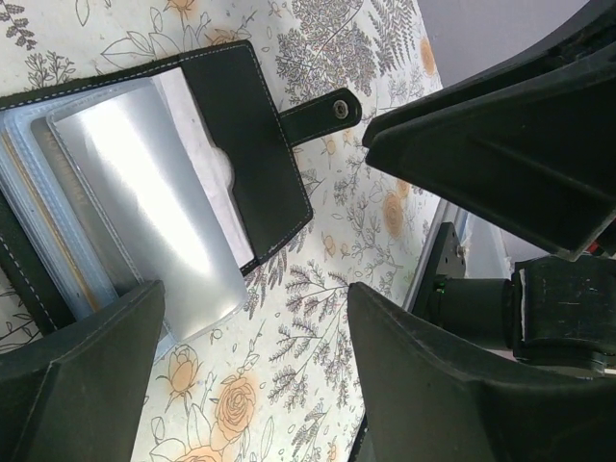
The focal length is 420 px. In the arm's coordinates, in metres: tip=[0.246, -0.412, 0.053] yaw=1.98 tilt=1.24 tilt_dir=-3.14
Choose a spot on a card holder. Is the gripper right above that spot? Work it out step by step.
Card holder: pixel (255, 134)
Going straight down, the gripper lands at: (208, 289)
Offset right in the image ~ 0.037 m
Offset up in the image ~ 0.080 m
Image right, in the arm's axes = (cos(yaw), sin(yaw)) = (cos(1.98), sin(1.98)) = (-0.398, 0.917)
Image up, in the arm's axes = (-sin(yaw), cos(yaw)) = (-0.917, -0.398)
Move = offset right * image right + offset up * image up = 0.037 * (-0.398, 0.917) + 0.080 * (-0.917, -0.398) = (-0.088, 0.002) m
Goal = tip + move = (0.246, -0.412) + (-0.088, 0.002) = (0.158, -0.410) m
Length of the move = sqrt((-0.088)**2 + 0.002**2) = 0.088 m
Lined up (within 0.02 m)? 0.088 >= 0.02, so no
